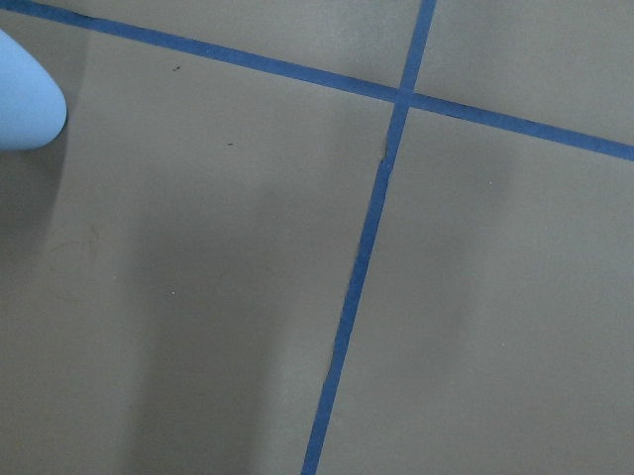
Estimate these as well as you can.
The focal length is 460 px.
Find the distance between pixel x=272, y=116 and pixel x=232, y=361. In centimetres, please.
Answer:
17.4 cm.
What's the depth of pixel x=75, y=225 in this frame? In centimetres, please.
Answer:
32.2 cm.
What is the Euclidean distance between pixel x=207, y=71 and pixel x=136, y=408? In centimetres, please.
Answer:
24.2 cm.
Work out how far pixel x=75, y=225 is from pixel x=187, y=233. In centimetres, please.
Answer:
7.9 cm.
distance camera pixel x=207, y=71
In centimetres, please.
Answer:
32.0 cm.
distance from camera to pixel x=136, y=408? In centimetres, please.
Answer:
32.2 cm.
